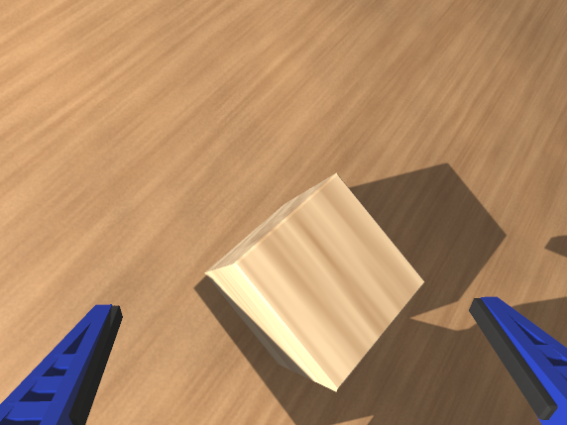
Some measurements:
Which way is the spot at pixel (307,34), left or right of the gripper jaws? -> Right
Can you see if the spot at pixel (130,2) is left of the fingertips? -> Yes
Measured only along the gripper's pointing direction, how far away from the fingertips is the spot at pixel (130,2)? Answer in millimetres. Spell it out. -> Seventy-nine millimetres
